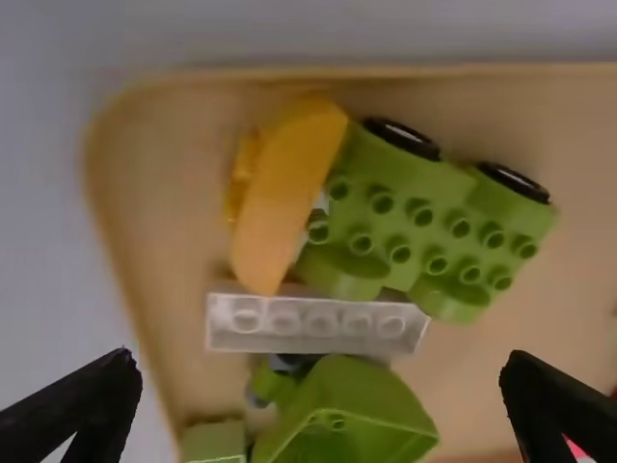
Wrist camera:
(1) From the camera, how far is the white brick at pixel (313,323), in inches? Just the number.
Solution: 6.4
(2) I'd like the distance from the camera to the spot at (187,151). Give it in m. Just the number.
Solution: 0.132
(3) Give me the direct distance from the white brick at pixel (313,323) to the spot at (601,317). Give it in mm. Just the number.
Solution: 172
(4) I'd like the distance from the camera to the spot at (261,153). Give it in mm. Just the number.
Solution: 113
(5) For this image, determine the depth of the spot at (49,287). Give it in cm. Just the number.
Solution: 15.4
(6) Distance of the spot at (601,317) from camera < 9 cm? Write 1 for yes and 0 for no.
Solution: 0
